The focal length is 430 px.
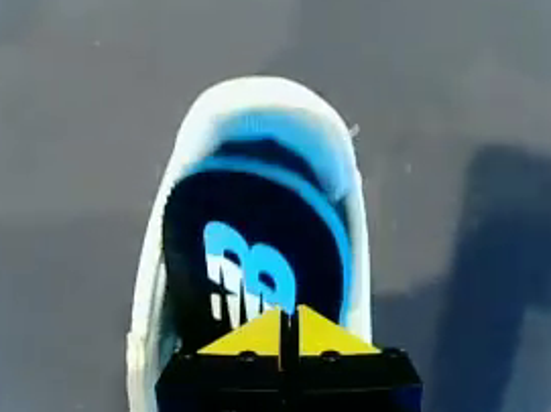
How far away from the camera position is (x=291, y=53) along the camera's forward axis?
222mm

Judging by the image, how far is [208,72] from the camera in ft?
0.718

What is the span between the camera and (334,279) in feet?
0.369

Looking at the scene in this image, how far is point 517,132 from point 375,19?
0.110 m

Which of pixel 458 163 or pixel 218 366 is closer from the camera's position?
pixel 218 366

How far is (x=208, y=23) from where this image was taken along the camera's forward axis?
8.68 inches

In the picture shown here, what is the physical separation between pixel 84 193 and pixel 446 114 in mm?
204

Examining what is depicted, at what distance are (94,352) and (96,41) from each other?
173 mm

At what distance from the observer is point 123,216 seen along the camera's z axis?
21.3 cm

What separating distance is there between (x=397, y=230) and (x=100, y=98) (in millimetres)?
175

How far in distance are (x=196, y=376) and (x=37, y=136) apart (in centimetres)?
19.4

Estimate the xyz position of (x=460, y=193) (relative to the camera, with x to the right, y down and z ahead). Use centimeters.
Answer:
(10.2, -0.5, 22.2)

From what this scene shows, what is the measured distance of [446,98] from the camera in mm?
224

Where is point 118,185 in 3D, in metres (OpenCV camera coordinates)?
(-0.082, -0.009, 0.214)

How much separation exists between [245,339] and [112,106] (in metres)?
0.170

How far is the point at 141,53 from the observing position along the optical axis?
0.218m

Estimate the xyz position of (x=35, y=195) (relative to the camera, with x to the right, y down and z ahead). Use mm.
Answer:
(-133, -2, 211)

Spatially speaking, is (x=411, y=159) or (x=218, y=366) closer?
(x=218, y=366)

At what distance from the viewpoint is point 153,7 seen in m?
0.219

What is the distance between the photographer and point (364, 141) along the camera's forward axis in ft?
0.724
